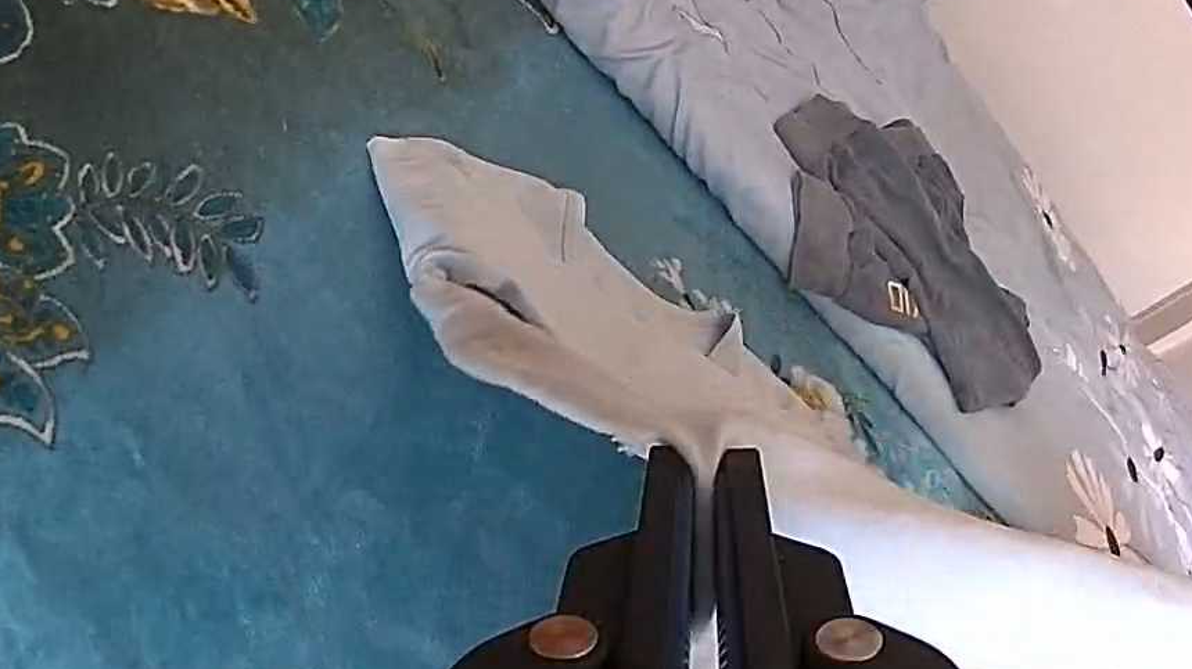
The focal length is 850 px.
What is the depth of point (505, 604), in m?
0.361
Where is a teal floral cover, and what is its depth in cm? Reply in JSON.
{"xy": [40, 391], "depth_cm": 24.7}
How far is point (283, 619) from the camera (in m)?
0.281
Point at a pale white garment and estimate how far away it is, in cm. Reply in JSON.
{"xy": [980, 578], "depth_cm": 15.7}
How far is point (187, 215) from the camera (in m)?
0.343
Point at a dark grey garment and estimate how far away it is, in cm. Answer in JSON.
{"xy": [880, 240], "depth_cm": 77.9}
